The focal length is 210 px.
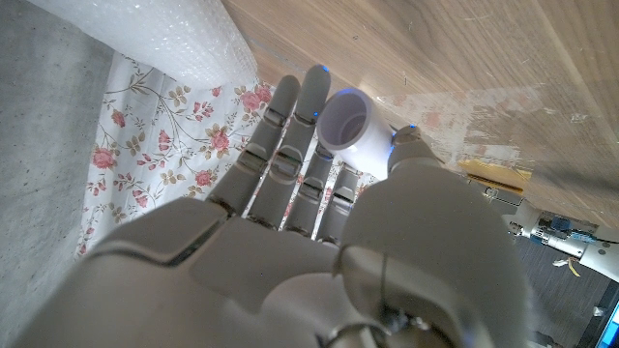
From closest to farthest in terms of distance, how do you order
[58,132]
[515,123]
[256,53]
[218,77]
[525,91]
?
[525,91] → [515,123] → [218,77] → [256,53] → [58,132]

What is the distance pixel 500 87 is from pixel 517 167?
33.4 centimetres

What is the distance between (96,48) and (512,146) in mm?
1060

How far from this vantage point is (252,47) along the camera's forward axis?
44.7cm

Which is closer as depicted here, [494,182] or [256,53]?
[256,53]

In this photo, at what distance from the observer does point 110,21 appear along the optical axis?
0.200 m

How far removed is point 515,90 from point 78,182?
1118mm

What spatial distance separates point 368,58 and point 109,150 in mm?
738

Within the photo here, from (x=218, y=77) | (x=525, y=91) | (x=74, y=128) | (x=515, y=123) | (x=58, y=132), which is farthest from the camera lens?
(x=74, y=128)

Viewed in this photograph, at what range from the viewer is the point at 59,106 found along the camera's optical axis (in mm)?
561

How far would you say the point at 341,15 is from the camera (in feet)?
0.806

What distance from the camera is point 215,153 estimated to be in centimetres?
70.9

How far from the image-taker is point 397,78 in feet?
1.073

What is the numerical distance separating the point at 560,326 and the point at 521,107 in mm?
2119

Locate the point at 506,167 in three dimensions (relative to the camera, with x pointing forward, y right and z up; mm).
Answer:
(509, 457, 30)

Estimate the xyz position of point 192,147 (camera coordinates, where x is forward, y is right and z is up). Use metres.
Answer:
(0.682, -0.382, 0.099)

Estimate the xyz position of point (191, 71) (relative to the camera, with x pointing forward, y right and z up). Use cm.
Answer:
(35.5, -20.2, 16.8)

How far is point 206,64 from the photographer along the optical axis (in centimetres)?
34.2

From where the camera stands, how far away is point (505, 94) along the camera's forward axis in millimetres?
260

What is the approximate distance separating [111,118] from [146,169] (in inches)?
6.02

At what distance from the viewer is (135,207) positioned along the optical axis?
65.6 centimetres

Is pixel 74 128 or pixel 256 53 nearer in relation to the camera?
pixel 256 53

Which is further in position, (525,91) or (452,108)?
(452,108)
